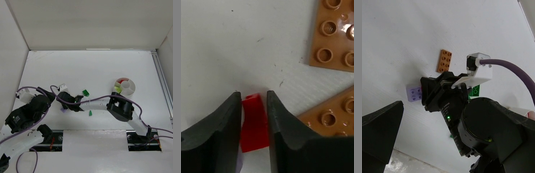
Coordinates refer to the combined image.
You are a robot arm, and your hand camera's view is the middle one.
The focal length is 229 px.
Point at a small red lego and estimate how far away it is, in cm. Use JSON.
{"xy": [255, 124], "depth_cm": 14.7}
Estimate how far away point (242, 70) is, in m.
0.15
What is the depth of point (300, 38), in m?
0.15
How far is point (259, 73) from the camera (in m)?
0.15
